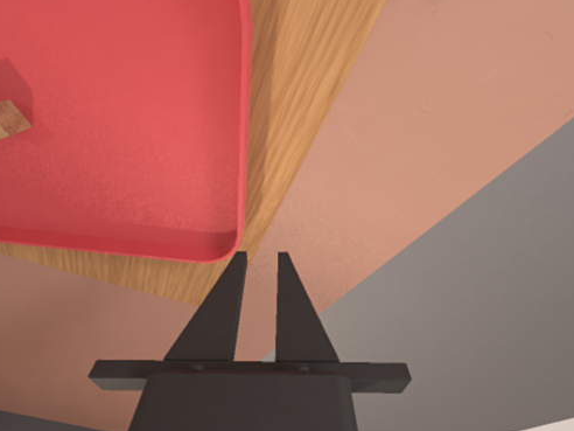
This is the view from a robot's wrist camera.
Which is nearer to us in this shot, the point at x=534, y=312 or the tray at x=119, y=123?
the tray at x=119, y=123
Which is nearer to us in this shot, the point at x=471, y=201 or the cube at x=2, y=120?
the cube at x=2, y=120
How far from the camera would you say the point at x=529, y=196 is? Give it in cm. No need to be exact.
123 cm
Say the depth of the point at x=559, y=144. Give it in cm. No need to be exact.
109 cm
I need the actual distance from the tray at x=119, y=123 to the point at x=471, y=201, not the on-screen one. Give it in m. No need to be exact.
1.46 m
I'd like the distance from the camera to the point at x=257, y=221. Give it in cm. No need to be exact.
23 cm
